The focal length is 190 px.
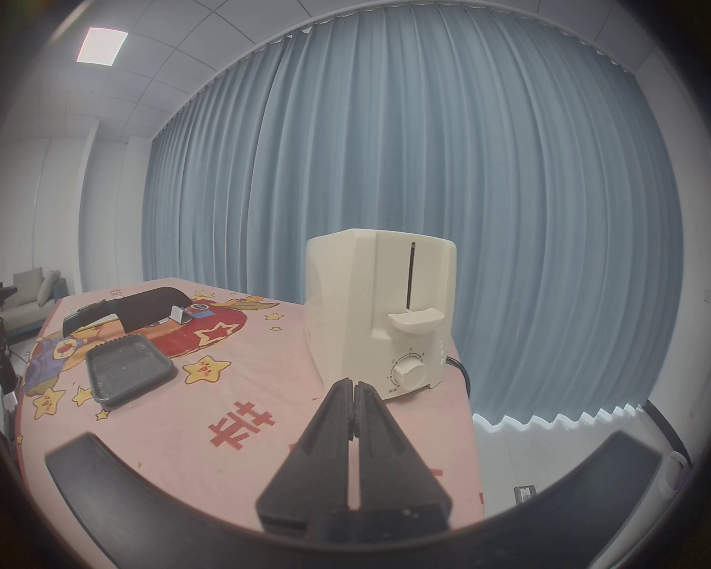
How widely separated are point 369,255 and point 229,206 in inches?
56.38

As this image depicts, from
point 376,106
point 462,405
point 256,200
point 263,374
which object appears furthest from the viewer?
point 256,200

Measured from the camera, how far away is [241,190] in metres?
1.08

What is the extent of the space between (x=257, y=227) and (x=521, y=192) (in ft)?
4.54

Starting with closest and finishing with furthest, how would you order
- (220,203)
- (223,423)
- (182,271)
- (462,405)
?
(223,423) → (462,405) → (220,203) → (182,271)

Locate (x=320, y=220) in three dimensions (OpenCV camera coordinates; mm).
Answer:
(-181, -318, 937)

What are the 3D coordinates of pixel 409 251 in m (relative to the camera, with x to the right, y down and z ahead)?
(0.043, -0.027, 0.153)

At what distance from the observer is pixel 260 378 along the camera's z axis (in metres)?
0.19

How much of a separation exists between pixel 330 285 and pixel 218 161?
1709 mm

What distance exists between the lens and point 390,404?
167mm

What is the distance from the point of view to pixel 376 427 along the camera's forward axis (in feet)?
0.20

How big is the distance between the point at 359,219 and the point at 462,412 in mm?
838

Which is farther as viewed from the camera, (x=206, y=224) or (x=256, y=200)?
(x=206, y=224)

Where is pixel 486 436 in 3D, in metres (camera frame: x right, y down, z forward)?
(0.725, 0.854, 0.765)

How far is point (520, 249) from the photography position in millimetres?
663

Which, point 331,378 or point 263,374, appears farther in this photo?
point 263,374

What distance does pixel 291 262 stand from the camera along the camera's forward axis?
106.9cm

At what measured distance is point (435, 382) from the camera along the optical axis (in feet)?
0.62

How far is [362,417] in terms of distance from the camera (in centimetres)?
6.5

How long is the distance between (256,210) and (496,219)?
49.78 inches

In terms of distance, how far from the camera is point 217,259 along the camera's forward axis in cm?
127.6

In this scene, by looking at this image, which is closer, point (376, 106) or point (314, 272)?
point (314, 272)

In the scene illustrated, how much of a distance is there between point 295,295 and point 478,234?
996 mm
